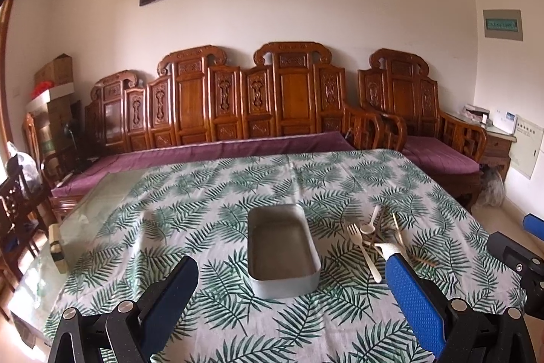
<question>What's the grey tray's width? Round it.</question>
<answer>~14 cm</answer>
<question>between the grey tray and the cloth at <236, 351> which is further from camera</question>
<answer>the grey tray</answer>
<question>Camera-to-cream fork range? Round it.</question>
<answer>~51 cm</answer>
